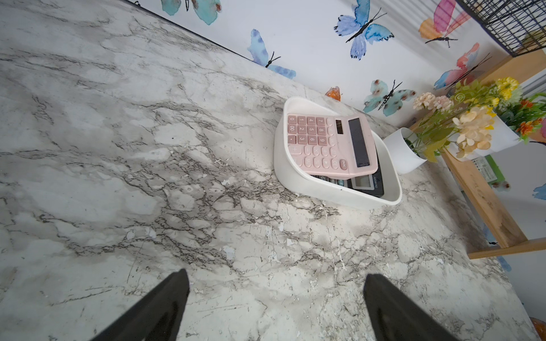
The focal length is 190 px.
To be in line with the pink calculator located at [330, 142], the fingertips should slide 8.6 centimeters to the right.
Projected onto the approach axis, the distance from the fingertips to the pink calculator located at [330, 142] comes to 22.2 centimeters.
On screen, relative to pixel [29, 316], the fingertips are higher.
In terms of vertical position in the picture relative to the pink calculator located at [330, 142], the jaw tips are further down.
